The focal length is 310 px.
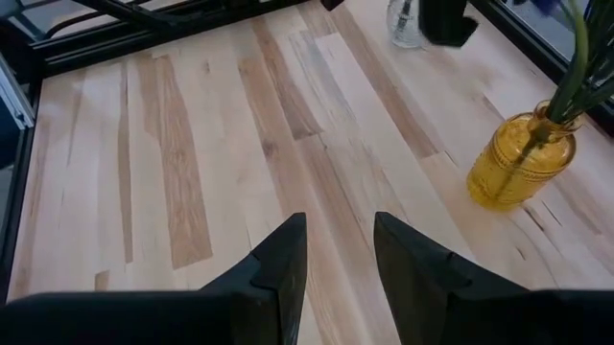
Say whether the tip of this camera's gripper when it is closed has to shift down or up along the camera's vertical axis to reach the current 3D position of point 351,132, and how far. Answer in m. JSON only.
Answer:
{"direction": "up", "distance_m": 0.073}

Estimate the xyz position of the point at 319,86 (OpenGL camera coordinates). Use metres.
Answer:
(0.012, 0.129, -0.457)

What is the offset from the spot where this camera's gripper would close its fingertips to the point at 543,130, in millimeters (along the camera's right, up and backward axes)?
(170, 52, -130)

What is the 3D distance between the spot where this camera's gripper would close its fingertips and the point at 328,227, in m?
0.244

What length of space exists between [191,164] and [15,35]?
40.0 centimetres

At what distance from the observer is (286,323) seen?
0.234ft

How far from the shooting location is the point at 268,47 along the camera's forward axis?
0.512 metres

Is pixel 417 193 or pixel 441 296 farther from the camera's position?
pixel 417 193

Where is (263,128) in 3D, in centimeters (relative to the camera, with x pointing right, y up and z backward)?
(-6.7, 6.3, -42.9)

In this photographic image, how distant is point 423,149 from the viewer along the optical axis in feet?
1.269

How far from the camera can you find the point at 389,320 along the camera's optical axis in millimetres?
296

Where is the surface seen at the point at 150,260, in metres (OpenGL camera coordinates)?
(-0.185, -0.099, -0.351)

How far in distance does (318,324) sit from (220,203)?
7.09 inches

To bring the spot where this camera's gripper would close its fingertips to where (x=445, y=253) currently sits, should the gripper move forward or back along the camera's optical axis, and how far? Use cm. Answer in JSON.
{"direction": "back", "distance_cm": 3.6}

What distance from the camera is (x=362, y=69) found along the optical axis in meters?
0.465

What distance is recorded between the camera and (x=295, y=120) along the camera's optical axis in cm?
43.0

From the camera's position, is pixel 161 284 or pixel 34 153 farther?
pixel 34 153

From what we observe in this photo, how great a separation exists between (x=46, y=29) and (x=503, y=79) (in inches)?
32.63

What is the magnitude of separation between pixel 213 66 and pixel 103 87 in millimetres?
189

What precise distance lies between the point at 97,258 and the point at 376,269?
322 millimetres

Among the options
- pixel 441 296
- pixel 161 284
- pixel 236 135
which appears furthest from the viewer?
pixel 236 135

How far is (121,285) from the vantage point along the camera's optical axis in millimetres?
340

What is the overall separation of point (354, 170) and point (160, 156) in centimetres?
26.5

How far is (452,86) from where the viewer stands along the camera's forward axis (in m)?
0.431

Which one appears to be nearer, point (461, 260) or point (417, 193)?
point (461, 260)

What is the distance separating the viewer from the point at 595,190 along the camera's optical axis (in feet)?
1.111

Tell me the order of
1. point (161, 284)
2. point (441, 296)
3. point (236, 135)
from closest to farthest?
1. point (441, 296)
2. point (161, 284)
3. point (236, 135)
